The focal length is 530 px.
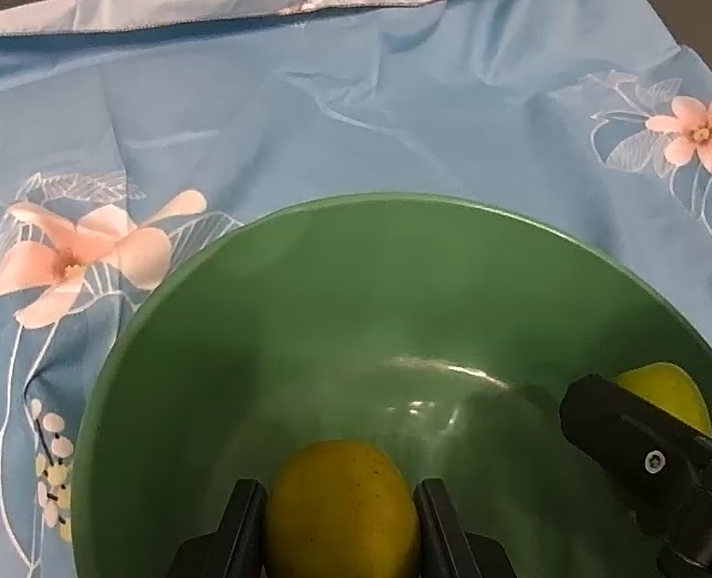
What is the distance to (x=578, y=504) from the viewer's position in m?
0.189

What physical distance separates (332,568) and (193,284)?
3.57 inches

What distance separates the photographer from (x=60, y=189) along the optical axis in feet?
0.827

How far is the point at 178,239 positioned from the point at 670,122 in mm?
504

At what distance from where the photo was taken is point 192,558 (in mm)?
83

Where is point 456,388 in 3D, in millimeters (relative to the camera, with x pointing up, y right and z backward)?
(-41, 42, -217)

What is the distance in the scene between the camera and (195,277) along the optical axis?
148mm

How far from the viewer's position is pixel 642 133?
477 millimetres

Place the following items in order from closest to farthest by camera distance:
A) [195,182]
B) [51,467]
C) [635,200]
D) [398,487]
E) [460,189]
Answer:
[398,487], [51,467], [195,182], [460,189], [635,200]

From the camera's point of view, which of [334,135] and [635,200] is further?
[635,200]

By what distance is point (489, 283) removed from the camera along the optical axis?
8.03 inches

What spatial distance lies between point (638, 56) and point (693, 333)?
0.491 metres

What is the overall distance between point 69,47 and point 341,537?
0.479 m

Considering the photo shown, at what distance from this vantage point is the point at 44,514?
0.132m

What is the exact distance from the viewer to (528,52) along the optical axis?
523 millimetres

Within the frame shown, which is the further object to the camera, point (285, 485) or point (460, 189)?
point (460, 189)

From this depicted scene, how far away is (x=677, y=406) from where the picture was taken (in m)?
0.113

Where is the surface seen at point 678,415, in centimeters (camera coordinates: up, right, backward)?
(-2.9, 8.0, -11.1)

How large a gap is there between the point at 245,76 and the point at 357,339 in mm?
286

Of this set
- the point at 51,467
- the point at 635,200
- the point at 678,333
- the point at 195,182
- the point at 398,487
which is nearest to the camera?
the point at 398,487

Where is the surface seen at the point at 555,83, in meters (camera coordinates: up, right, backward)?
(0.226, 0.212, -0.512)

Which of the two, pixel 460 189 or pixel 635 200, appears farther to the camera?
pixel 635 200

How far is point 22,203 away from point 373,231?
0.168 m
